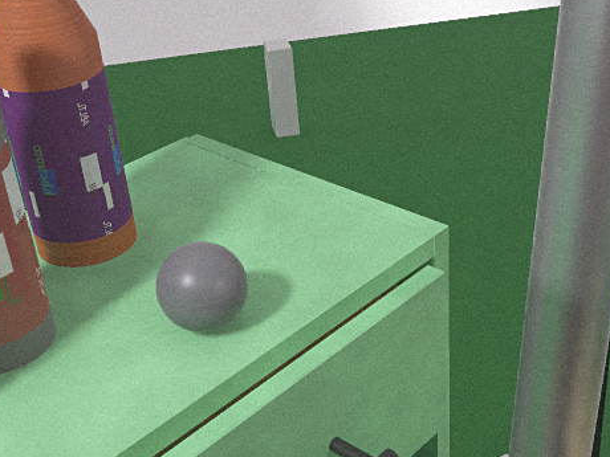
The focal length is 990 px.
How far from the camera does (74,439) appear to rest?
417 mm

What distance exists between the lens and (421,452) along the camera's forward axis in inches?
24.67

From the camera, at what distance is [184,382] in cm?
44.4

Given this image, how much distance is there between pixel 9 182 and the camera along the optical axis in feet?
1.431

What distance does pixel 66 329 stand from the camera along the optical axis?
1.598 ft

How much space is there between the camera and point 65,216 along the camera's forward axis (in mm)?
521
